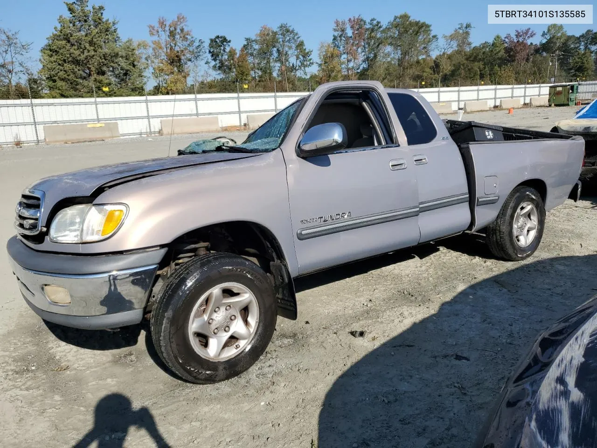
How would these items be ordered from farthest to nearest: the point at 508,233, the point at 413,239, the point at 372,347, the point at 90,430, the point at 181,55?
the point at 181,55
the point at 508,233
the point at 413,239
the point at 372,347
the point at 90,430

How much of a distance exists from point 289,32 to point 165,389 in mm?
63154

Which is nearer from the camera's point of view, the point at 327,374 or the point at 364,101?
the point at 327,374

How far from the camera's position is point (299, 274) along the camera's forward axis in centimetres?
343

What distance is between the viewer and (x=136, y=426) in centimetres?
265

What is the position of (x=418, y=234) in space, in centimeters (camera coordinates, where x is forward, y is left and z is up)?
(404, -104, -9)

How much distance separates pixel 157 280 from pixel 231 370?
756mm

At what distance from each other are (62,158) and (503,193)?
14.6 m

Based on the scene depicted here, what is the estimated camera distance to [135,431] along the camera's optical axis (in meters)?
2.61

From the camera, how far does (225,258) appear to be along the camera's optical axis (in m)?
3.01

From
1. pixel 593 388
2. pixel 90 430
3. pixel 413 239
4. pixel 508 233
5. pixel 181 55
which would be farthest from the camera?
pixel 181 55

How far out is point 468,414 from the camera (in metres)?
2.59

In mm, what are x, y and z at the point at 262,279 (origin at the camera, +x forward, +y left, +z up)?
(3115, 237, -367)

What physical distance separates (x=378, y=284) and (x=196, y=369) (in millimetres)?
2210

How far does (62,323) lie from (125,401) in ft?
2.01

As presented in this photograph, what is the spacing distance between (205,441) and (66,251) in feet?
4.42

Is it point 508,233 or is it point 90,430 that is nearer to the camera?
point 90,430

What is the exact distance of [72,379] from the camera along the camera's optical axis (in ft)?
10.4

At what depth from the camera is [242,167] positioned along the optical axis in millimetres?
3135

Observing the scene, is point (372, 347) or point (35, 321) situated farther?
point (35, 321)

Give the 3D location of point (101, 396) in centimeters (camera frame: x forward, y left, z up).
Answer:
(296, 124, -109)

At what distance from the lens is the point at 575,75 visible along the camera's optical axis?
229 ft

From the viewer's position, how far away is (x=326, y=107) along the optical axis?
4.15m
